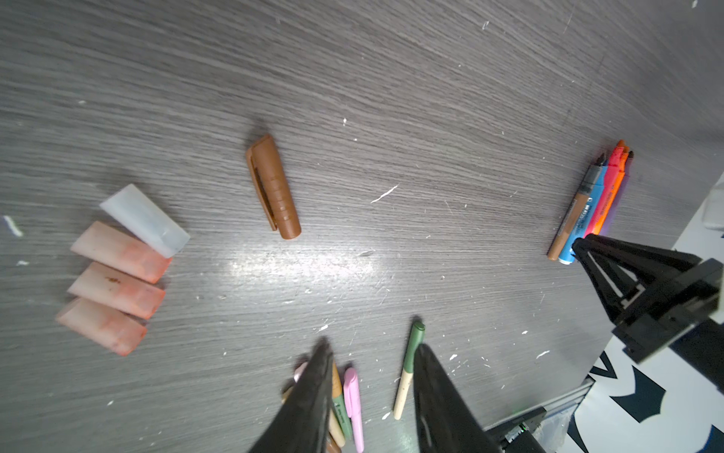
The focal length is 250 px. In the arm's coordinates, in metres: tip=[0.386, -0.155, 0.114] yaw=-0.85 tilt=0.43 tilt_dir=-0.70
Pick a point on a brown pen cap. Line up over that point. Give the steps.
Brown pen cap: at (262, 154)
Going straight down, the gripper lands at: (310, 241)
Offset right in the picture ≈ -0.022 m
Offset up in the picture ≈ 0.059 m
Picture right, in the arm's axes = (cos(yaw), sin(yaw)) = (cos(-0.85), sin(-0.85)) = (0.660, -0.751)
Picture up, in the arm's axes = (-sin(yaw), cos(yaw)) = (0.751, 0.660)
Move = offset right · picture right + offset up · picture up = -0.022 · (0.660, -0.751) + 0.059 · (0.751, 0.660) = (0.030, 0.055) m
Goal = tip + move = (0.386, -0.155) + (0.030, 0.055) = (0.416, -0.100) m
Length of the move = √(0.030² + 0.055²) = 0.063 m
Lined up before the move (within 0.02 m)? 0.063 ≥ 0.02, so no
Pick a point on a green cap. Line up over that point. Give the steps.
Green cap: at (418, 327)
Going straight down, the gripper lands at: (310, 241)
Offset right in the picture ≈ 0.097 m
Offset up in the picture ≈ -0.111 m
Picture right, in the arm's axes = (cos(yaw), sin(yaw)) = (cos(-0.85), sin(-0.85)) = (0.660, -0.751)
Picture up, in the arm's axes = (-sin(yaw), cos(yaw)) = (0.751, 0.660)
Move = offset right · picture right + offset up · picture up = 0.097 · (0.660, -0.751) + (-0.111) · (0.751, 0.660) = (-0.019, -0.146) m
Goal = tip + move = (0.386, -0.155) + (-0.019, -0.146) = (0.367, -0.301) m
Length of the move = √((-0.019)² + (-0.146)²) = 0.147 m
Lined up before the move (within 0.02 m)? 0.147 ≥ 0.02, so no
